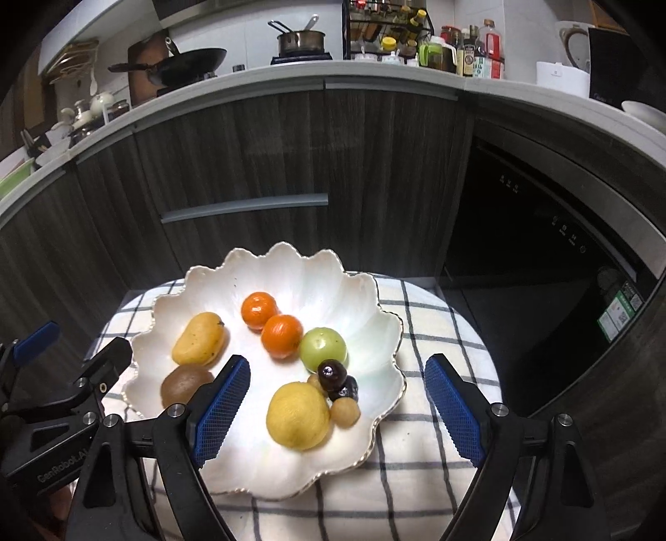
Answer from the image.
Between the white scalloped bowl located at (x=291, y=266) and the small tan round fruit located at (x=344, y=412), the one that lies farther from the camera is the white scalloped bowl.
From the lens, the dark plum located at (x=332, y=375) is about 214 millimetres away.
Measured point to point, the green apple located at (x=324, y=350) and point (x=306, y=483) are 125 millimetres apart.
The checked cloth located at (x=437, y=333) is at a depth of 303 millimetres.
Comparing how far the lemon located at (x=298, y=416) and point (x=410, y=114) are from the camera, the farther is point (x=410, y=114).
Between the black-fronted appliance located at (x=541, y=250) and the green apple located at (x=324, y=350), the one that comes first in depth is the green apple.
